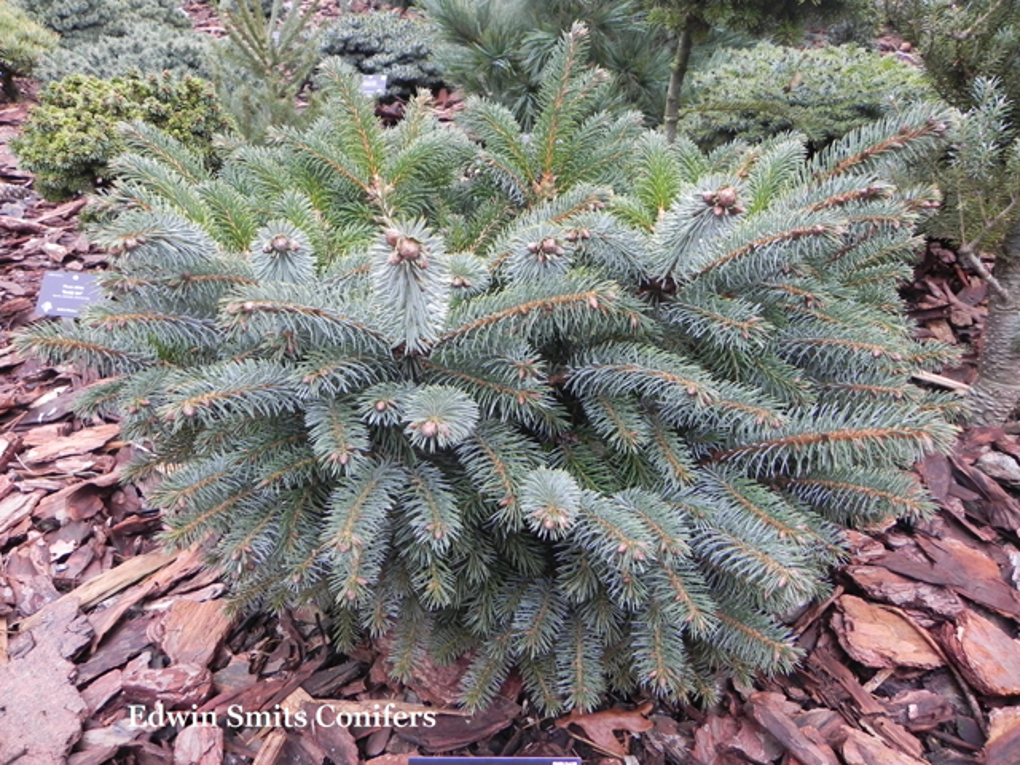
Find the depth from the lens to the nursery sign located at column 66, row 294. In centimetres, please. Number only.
98.0
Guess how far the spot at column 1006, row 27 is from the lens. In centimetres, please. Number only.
73.5
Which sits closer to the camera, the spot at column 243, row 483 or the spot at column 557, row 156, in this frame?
spot at column 243, row 483
